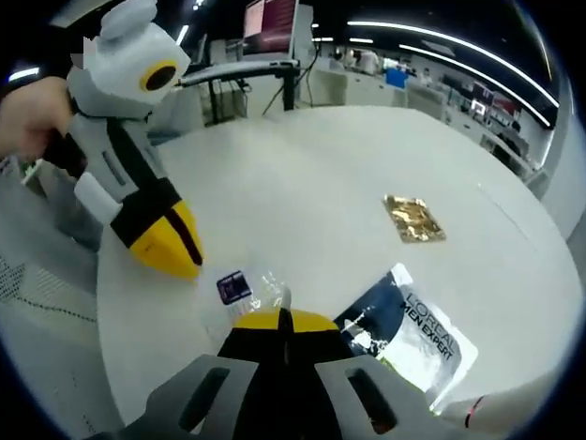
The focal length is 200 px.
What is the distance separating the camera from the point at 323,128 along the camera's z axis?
361 mm

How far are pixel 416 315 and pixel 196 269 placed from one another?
6.39 inches

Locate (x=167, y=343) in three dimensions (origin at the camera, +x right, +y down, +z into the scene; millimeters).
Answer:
(-86, 86, 97)

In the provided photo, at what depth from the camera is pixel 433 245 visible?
0.16m

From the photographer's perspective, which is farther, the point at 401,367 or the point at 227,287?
the point at 227,287

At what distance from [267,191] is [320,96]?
10.601 feet

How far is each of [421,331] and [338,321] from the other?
65mm

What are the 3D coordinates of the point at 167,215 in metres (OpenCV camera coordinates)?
(-0.089, -0.004, 0.121)

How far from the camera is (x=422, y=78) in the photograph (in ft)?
9.04

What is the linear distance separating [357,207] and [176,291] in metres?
0.18

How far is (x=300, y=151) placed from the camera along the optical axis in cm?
28.4

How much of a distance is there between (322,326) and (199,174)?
0.23 m

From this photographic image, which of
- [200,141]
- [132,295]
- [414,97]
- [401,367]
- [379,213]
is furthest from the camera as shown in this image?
[414,97]

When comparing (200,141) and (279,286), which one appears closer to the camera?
(279,286)

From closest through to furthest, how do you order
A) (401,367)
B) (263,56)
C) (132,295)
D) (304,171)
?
(401,367), (132,295), (304,171), (263,56)

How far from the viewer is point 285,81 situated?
52.2cm

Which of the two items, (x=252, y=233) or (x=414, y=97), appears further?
(x=414, y=97)

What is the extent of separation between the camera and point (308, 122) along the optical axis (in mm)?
387

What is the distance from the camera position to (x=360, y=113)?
48.8 cm

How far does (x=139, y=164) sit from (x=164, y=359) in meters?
0.14

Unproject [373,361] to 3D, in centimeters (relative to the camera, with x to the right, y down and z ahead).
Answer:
(2.9, 5.1, 5.4)

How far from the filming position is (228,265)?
147mm

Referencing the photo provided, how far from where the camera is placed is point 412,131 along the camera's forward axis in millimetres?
425
